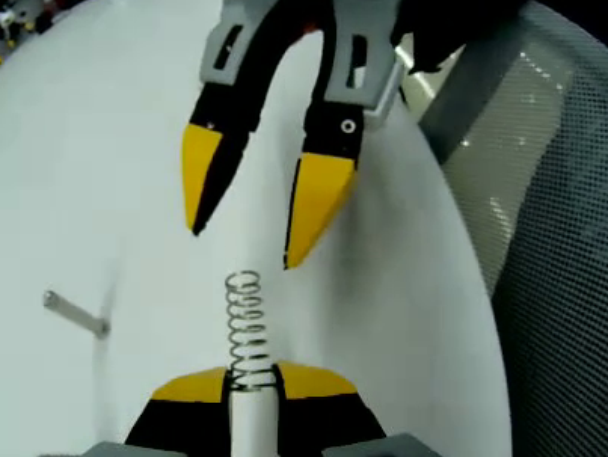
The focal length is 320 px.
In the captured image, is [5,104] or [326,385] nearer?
[326,385]

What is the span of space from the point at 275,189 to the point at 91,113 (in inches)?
11.52

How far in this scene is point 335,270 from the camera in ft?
0.67

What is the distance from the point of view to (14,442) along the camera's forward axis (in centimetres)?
12.4

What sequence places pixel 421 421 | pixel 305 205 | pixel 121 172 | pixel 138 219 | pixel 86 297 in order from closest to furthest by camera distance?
pixel 305 205 → pixel 421 421 → pixel 86 297 → pixel 138 219 → pixel 121 172

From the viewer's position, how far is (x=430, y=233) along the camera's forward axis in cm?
21.6

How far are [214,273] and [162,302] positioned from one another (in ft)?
0.14

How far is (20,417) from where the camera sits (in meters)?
0.14

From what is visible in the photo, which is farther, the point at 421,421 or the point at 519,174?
the point at 519,174

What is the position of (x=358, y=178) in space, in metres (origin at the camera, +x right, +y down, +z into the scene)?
(0.043, -0.038, 0.245)

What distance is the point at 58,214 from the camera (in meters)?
0.24

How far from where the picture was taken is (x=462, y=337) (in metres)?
0.18

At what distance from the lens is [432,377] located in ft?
0.54

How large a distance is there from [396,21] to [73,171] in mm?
330

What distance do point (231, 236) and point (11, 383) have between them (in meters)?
0.23

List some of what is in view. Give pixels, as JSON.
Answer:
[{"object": "spring", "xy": [245, 320]}]

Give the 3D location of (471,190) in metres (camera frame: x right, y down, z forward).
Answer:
(0.144, -0.030, 0.245)

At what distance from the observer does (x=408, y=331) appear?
181mm
